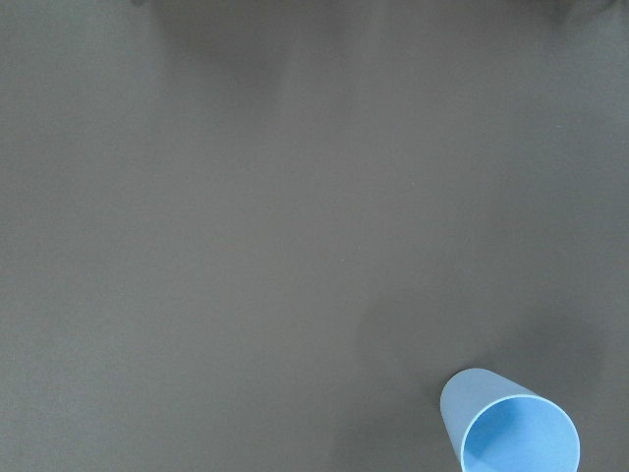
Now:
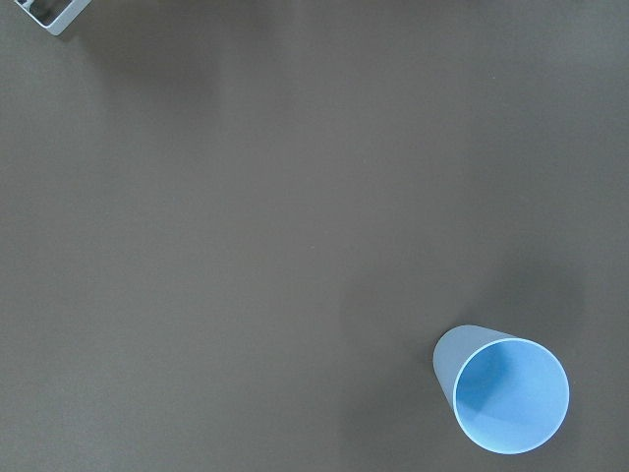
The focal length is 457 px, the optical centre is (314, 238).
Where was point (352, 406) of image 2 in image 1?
[350, 426]
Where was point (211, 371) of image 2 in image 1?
[217, 363]
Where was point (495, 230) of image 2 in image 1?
[529, 278]
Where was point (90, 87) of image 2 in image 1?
[153, 55]
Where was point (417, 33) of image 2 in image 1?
[490, 66]
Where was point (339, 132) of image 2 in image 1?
[393, 149]
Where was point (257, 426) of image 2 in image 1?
[252, 427]
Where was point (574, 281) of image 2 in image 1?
[597, 345]
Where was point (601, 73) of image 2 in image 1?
out of view
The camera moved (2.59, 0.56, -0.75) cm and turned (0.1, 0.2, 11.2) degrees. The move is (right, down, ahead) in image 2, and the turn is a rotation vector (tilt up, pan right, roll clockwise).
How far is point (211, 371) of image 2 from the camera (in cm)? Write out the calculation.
Same point in image 1: (217, 363)
Lens distortion: small
Corrected for the turn = (217, 363) rotated by (-0.1, -0.2, -11.2) degrees = (242, 381)
Disparity in x = 242 − 211 = 31 px
Pixels from centre = 242 − 314 = -72 px
Depth = (focal length × move right − pixels from centre × move ahead) ÷ disparity = (457 × 2.59 − (-72) × (-0.75)) ÷ 31 = (1183.63 − 54) ÷ 31 = 1129.63 ÷ 31 = 36.4 cm
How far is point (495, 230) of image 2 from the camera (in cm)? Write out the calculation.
Same point in image 1: (529, 278)
Lens distortion: small
Corrected for the turn = (529, 278) rotated by (-0.1, -0.2, -11.2) degrees = (531, 236)
Disparity in x = 531 − 495 = 36 px
Pixels from centre = 531 − 314 = 217 px
Depth = (focal length × move right − pixels from centre × move ahead) ÷ disparity = (457 × 2.59 − 217 × (-0.75)) ÷ 36 = (1183.63 − (-162.75)) ÷ 36 = 1346.38 ÷ 36 = 37.4 cm
